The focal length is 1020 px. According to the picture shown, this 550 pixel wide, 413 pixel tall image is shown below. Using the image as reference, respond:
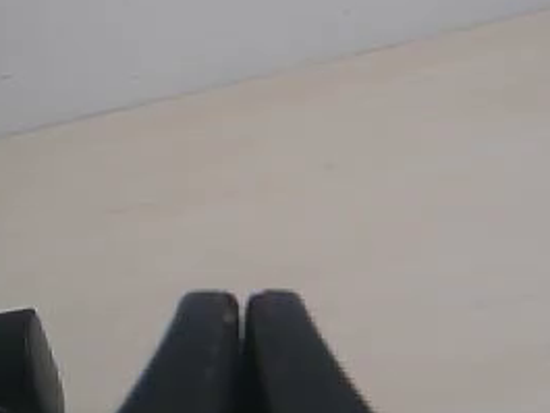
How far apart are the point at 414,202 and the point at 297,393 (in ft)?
1.449

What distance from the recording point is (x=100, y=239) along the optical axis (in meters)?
0.556

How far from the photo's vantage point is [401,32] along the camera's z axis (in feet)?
2.236

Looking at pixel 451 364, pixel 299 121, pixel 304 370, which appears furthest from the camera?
pixel 299 121

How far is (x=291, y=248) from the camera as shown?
51.8 cm

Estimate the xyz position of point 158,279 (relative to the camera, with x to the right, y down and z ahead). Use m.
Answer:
(-0.058, 0.036, 0.516)

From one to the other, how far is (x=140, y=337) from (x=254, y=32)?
257 mm

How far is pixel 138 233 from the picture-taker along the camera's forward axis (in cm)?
55.5

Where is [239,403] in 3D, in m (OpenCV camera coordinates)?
(-0.003, 0.019, 0.101)

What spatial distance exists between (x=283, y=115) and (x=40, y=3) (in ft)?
0.554

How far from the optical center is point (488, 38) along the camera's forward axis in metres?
0.670

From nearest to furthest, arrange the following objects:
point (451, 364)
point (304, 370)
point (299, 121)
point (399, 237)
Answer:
1. point (304, 370)
2. point (451, 364)
3. point (399, 237)
4. point (299, 121)

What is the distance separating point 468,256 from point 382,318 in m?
0.055

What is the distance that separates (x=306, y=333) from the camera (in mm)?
107

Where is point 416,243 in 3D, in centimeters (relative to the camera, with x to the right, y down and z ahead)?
(6.8, 1.7, 50.0)

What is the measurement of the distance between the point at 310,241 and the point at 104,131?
203mm

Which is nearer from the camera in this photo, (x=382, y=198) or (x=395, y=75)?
(x=382, y=198)

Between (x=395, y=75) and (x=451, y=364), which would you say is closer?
(x=451, y=364)

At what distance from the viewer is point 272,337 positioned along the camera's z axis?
105 mm

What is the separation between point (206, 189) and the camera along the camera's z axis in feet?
1.896

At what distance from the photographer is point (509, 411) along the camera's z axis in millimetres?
405

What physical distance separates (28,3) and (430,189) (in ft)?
0.919

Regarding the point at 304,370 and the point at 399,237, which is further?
the point at 399,237
